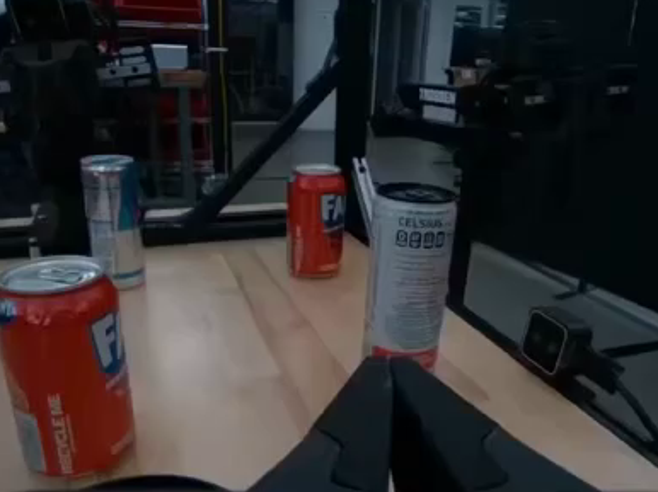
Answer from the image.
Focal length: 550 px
Prompt: how big is the red can at x=316, y=184 lengthwise
Response: 126 mm.

Prompt: The red can at x=316, y=184 — depth?
Response: 597 mm.

Prompt: Width of the red can at x=316, y=184 please.
Response: 61 mm.

